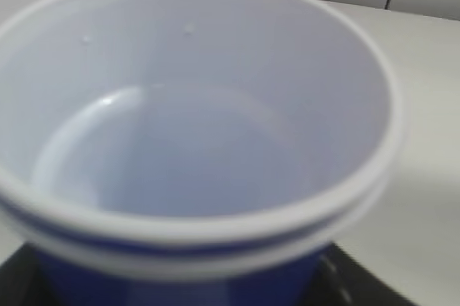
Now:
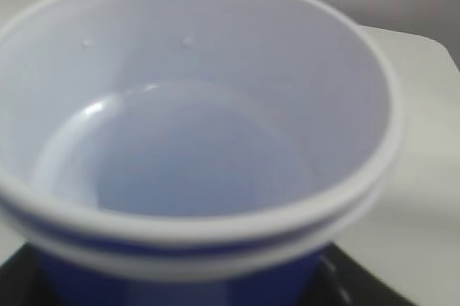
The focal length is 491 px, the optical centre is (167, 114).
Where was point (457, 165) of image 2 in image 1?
out of view
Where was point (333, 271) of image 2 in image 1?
on the gripper
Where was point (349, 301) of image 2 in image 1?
on the gripper
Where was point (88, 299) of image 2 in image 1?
on the gripper
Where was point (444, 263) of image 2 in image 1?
out of view
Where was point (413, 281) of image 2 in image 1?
out of view
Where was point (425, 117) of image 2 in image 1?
out of view
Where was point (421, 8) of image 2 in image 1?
out of view
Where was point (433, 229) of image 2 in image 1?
out of view
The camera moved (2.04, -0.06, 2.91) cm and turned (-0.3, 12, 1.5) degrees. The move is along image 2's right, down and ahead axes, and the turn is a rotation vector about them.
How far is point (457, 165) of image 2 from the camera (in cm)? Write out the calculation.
Same point in image 1: out of view, so can't triangulate
Depth by eye ≈ 40.4 cm
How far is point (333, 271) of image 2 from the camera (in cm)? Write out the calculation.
Same point in image 1: it moves with the camera, so can't triangulate
Depth by eye ≈ 8.7 cm
